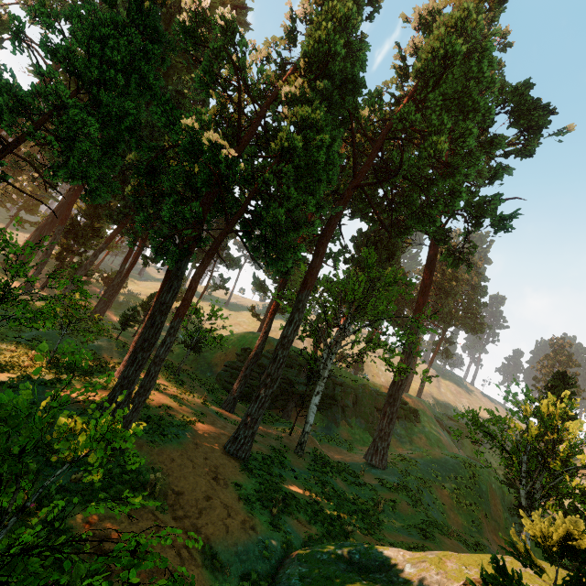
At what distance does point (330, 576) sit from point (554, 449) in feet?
41.5

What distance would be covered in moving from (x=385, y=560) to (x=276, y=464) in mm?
9443

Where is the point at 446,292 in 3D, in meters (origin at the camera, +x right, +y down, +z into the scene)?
(28.31, -0.08, 54.09)

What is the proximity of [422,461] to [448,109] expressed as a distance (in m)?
32.7

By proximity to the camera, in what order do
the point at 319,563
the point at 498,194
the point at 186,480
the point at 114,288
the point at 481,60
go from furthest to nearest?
the point at 114,288
the point at 498,194
the point at 481,60
the point at 186,480
the point at 319,563

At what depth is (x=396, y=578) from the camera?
9000mm

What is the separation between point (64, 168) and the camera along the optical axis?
14.3 metres

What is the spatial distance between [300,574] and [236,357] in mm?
30138

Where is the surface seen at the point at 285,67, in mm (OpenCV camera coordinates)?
(-643, -18644, 24203)

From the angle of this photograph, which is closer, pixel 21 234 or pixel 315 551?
pixel 315 551

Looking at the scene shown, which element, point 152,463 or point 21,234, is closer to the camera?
point 152,463

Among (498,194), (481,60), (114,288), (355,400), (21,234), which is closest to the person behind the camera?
(481,60)

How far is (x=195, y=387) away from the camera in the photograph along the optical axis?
1081 inches

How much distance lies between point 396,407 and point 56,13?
3536cm

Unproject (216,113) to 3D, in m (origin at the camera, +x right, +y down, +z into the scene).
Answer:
(-6.14, -14.38, 23.53)

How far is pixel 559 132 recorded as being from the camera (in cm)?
2577

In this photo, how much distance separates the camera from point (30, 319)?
37.6 feet

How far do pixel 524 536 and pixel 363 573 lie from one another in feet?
17.3

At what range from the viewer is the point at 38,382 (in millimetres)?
16000

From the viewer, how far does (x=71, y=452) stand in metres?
4.68

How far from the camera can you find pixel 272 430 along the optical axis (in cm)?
2606

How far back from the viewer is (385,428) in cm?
2731

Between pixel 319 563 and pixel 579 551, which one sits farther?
pixel 319 563
